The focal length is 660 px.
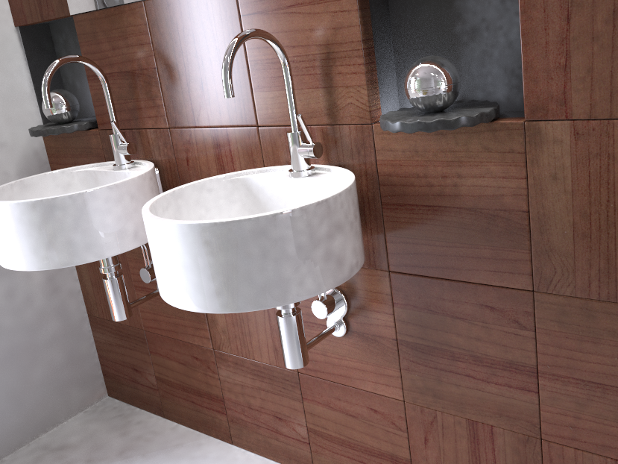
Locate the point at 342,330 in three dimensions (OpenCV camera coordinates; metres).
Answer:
(0.08, 0.23, 1.54)

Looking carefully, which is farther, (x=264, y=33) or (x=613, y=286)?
(x=264, y=33)

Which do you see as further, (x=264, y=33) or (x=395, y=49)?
(x=395, y=49)

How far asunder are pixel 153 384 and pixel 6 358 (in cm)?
45

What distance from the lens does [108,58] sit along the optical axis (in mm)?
1784

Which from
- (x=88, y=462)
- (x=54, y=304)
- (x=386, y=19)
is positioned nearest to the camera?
(x=386, y=19)

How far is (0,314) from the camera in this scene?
207cm

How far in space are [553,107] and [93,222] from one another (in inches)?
40.5

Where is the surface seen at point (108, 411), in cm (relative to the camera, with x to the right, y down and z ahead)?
(-68, 61, 230)

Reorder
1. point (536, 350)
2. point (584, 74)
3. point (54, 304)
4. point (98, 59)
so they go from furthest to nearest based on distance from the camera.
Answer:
1. point (54, 304)
2. point (98, 59)
3. point (536, 350)
4. point (584, 74)

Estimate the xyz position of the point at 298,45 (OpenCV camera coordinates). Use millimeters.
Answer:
(-22, -388, 1370)

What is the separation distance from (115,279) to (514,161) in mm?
1114

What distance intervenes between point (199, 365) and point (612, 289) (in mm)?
1239

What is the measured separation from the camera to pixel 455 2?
125 centimetres

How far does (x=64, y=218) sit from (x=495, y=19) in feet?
3.34

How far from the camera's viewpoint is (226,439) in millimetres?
2009

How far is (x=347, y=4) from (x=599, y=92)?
19.8 inches

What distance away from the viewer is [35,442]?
2.18 metres

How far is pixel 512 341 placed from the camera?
50.1 inches

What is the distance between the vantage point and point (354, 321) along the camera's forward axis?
1.52 metres

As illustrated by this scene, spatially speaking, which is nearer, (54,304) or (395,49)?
(395,49)

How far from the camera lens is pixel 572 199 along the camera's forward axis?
111cm

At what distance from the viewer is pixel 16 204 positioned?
4.95 ft
